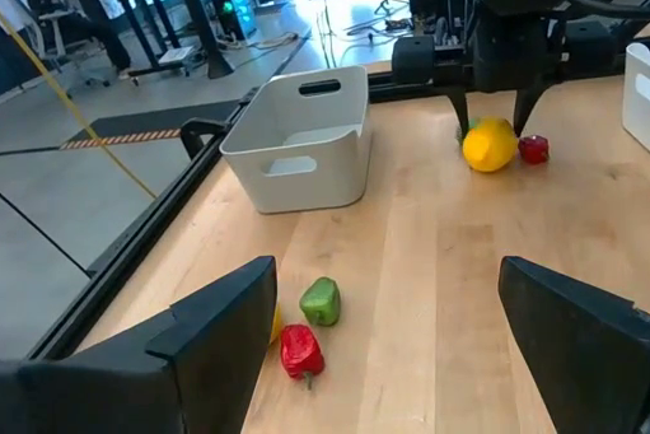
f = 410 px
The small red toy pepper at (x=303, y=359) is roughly 2.7 cm across.
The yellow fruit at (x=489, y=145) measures 5.2 cm across.
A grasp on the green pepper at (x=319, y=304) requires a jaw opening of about 3.0 cm.
